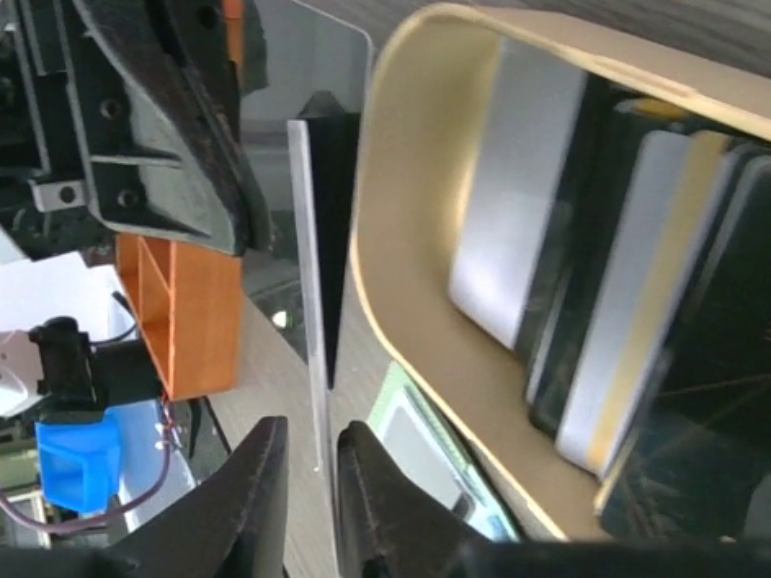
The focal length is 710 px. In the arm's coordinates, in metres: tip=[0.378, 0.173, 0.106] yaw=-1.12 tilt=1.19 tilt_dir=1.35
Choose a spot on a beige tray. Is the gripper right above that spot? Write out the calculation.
Beige tray: at (435, 71)
Going straight down, the gripper lands at: (557, 385)
Gap right in the picture ≈ -0.053 m
Gap up in the picture ≈ 0.081 m
Picture right, in the arm's axes = (cos(yaw), sin(yaw)) = (cos(-1.12), sin(-1.12)) = (0.436, -0.900)
Picture up, in the arm's axes = (-sin(yaw), cos(yaw)) = (0.900, 0.436)
Move = gap right × picture right + gap up × picture up = -0.053 × (0.436, -0.900) + 0.081 × (0.900, 0.436) = (0.050, 0.083) m
Goal = tip + move = (0.378, 0.173) + (0.050, 0.083) = (0.428, 0.256) m
Length of the move = √(0.050² + 0.083²) = 0.097 m
Lined up (within 0.02 m)? 0.097 ≥ 0.02, so no
